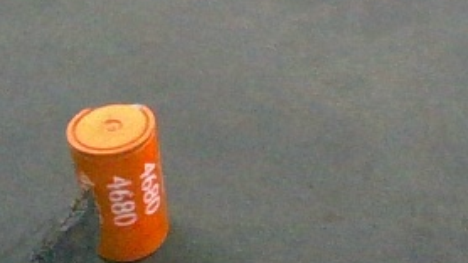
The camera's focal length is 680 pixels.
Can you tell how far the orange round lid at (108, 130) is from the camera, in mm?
The depth is 345 millimetres.
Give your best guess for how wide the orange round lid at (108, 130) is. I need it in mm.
42 millimetres wide.
